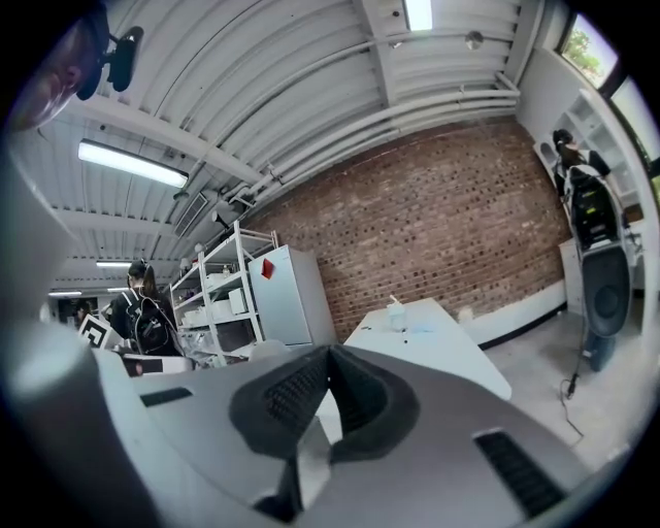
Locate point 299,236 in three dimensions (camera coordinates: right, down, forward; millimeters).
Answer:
(-413, -397, 1973)

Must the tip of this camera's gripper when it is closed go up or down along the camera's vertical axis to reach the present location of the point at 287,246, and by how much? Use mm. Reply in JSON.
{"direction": "up", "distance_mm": 226}

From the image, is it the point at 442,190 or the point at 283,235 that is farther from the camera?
the point at 283,235

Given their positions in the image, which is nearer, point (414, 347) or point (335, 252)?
point (414, 347)

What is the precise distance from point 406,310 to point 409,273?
19.40 inches

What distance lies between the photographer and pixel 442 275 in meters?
1.35

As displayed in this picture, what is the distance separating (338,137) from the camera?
4.431 feet

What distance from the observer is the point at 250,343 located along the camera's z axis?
1.78 metres

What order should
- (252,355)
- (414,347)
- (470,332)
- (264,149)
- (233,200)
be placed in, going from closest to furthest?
(414,347) → (252,355) → (470,332) → (264,149) → (233,200)

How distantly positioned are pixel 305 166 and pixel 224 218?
1.55 metres

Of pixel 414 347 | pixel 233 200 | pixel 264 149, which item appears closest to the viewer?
pixel 414 347

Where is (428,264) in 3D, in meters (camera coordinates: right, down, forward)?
(0.964, -0.029, 1.411)

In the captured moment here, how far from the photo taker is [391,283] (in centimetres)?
154.9

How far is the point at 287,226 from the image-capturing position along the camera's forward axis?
2052 millimetres

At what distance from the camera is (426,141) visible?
1.37 meters

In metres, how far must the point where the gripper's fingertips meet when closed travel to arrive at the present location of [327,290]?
1.72

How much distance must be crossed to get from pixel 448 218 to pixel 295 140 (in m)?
1.99

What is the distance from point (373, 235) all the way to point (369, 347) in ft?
3.91

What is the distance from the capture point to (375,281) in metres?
1.61

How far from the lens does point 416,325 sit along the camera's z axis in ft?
2.58

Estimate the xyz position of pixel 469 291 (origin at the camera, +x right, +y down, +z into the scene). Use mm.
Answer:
(1368, 237, 1243)

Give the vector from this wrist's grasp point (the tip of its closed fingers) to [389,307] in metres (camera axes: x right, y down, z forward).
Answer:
(0.329, 0.173, 0.723)

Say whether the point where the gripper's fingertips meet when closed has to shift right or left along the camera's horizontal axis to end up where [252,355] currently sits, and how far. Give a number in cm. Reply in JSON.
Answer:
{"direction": "left", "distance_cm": 59.7}

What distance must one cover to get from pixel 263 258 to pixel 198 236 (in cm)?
209.9

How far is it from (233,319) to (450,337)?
1.89m

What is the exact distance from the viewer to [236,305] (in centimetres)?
153.2
